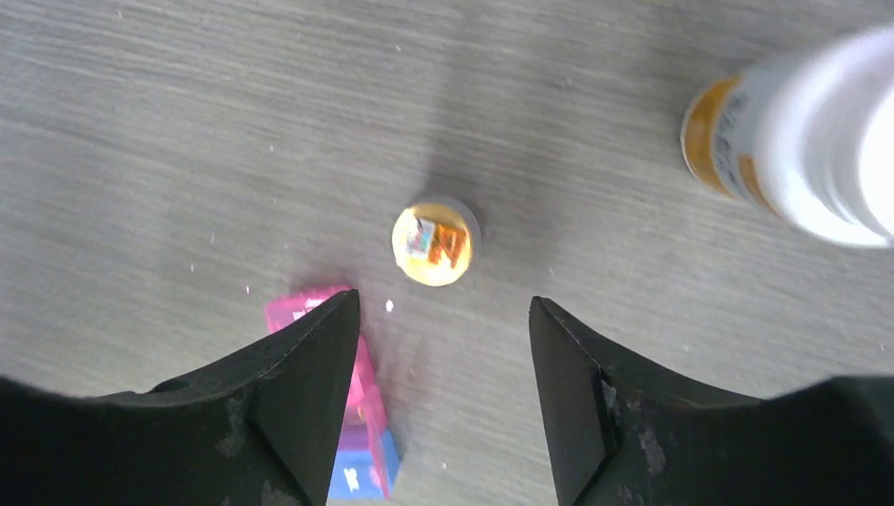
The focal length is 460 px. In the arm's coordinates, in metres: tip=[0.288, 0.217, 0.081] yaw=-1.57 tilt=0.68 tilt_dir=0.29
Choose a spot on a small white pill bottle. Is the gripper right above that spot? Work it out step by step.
Small white pill bottle: pixel (786, 137)
Spot straight below the gripper: (471, 262)
Offset right in the image ≈ 0.086 m
Offset up in the image ≈ 0.053 m
Image right, in the arm's axes = (cos(yaw), sin(yaw)) = (cos(-1.57), sin(-1.57)) = (0.001, -1.000)
Image up, in the arm's axes = (-sin(yaw), cos(yaw)) = (1.000, 0.001)
Move = offset right × image right + offset up × image up = 0.086 × (0.001, -1.000) + 0.053 × (1.000, 0.001) = (0.053, -0.086) m
New position = tip + move = (0.288, 0.217) + (0.053, -0.086) = (0.341, 0.131) m
Distance to move = √(0.053² + (-0.086)²) = 0.101 m
Lined up (within 0.02 m)? 0.101 ≥ 0.02, so no
